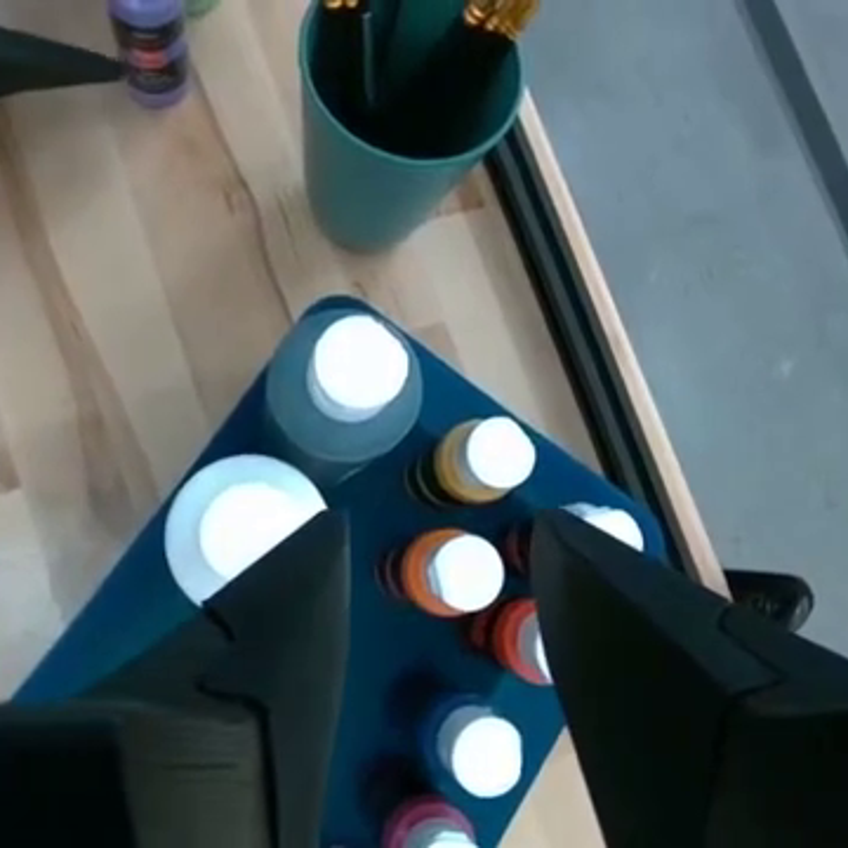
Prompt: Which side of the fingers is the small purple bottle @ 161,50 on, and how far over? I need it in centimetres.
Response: 11.3 centimetres to the left

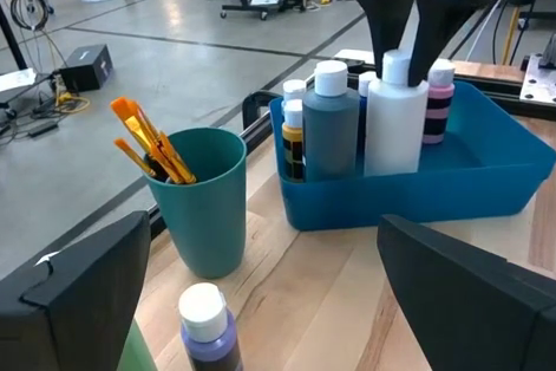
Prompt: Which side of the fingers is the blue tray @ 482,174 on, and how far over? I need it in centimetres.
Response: 21.6 centimetres to the right

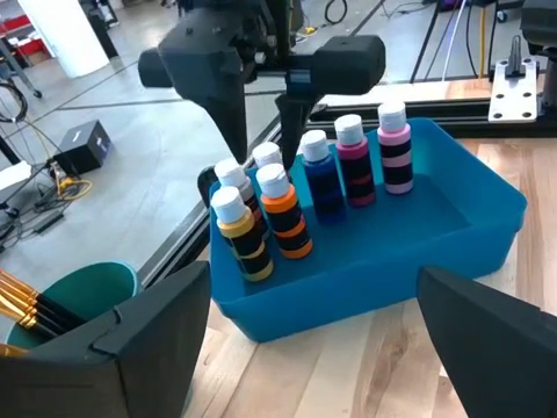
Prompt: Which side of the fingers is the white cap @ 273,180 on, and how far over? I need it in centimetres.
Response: 1.8 centimetres to the left

